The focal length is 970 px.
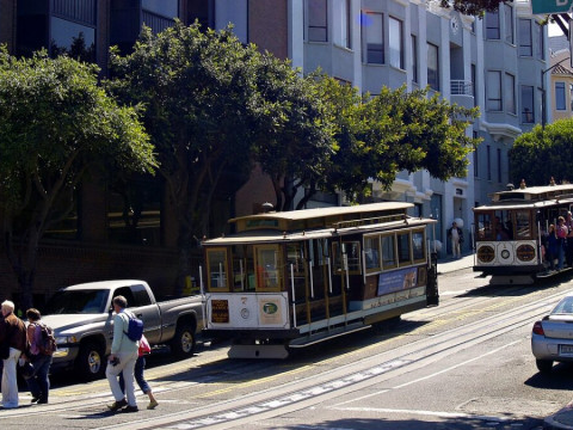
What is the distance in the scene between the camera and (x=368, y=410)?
46.3 ft

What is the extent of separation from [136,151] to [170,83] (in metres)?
4.26

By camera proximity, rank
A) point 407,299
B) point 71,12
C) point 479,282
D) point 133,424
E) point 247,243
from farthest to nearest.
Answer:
point 479,282 > point 71,12 > point 407,299 > point 247,243 > point 133,424

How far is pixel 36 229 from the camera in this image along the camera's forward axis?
73.0ft

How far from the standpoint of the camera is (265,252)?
19.5m

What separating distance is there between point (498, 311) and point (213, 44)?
1040 centimetres

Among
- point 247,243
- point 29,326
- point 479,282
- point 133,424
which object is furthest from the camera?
point 479,282

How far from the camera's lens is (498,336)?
20.9m

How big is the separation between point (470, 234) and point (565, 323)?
35.0 meters

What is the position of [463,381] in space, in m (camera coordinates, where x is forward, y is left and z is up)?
(16.31, -2.99, -2.81)

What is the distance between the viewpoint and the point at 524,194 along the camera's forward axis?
97.4 ft

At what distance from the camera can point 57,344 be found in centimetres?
1844

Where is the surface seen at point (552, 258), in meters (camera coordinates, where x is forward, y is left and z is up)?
(29.61, -8.14, -1.34)

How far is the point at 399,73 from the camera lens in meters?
43.4

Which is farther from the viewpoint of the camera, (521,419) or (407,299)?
(407,299)

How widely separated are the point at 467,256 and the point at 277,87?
21618 mm

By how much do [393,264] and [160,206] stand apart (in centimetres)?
1123

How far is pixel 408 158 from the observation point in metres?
32.0

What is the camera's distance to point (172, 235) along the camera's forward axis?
32.0 m

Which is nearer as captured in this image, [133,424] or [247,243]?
[133,424]

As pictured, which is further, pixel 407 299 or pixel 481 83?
pixel 481 83

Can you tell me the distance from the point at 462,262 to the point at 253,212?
11175mm

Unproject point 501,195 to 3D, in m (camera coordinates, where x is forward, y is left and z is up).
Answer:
(30.09, -6.71, 0.61)
